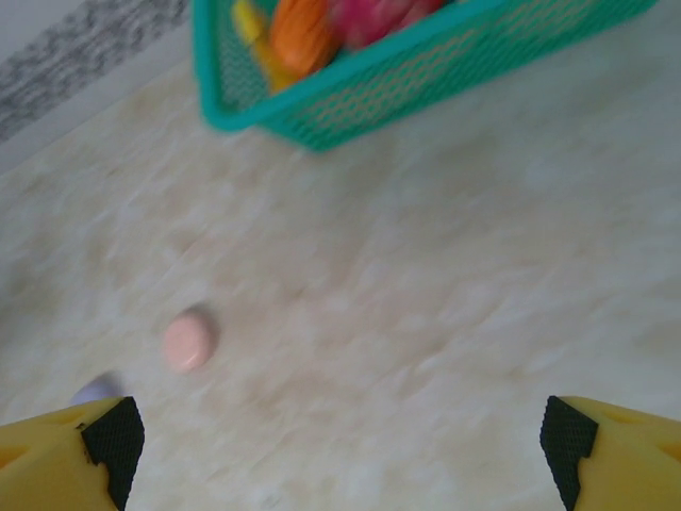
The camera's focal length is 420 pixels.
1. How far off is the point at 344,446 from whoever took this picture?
28.7 centimetres
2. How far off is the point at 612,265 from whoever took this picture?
25.4 centimetres
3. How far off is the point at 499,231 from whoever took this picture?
28.8 centimetres
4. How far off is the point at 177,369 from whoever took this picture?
34.6 centimetres
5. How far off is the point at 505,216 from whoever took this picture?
29.0 centimetres
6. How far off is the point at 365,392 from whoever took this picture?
29.2 centimetres
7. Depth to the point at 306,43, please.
35.1 centimetres
